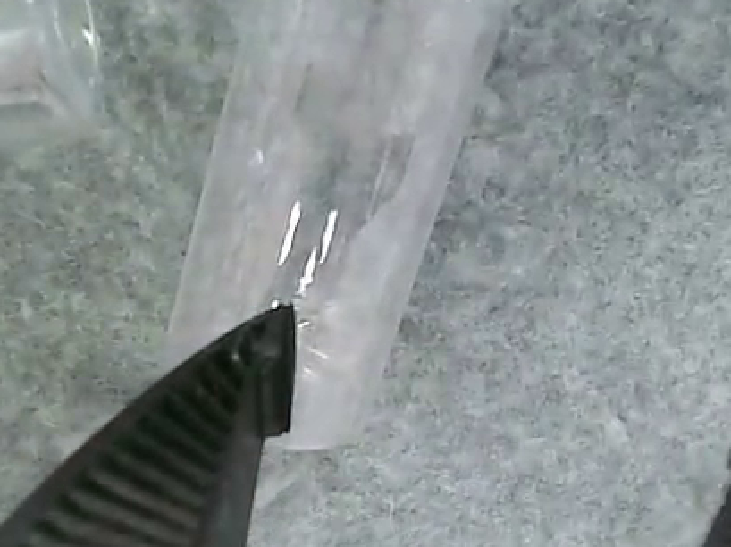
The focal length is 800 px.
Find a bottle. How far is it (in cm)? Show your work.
Position in the image: (374, 9)
Edges: (235, 69), (458, 146)
Span in the image = √((458 − 235)² + (146 − 69)²) = 236 px
Physical span ≈ 4.9 cm
Depth = focal length × physical span ÷ span in the image = 800 × 4.9 ÷ 236 = 16.6 cm
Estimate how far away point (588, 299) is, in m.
0.190
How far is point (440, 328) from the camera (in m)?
0.186
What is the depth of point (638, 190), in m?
0.183
